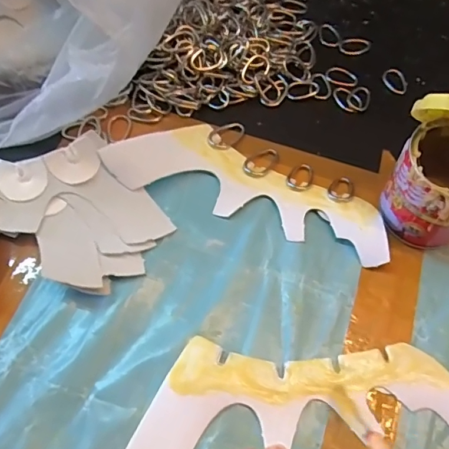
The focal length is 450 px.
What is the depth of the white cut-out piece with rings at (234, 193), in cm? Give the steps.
Edge pixels: (98, 151), (388, 246)
Real size ≈ 22.9 cm
Size in pixels = √((388 − 98)² + (246 − 151)²) = 305 px
Depth = focal length × real size / size in pixels = 450 × 22.9 / 305 = 33.8 cm
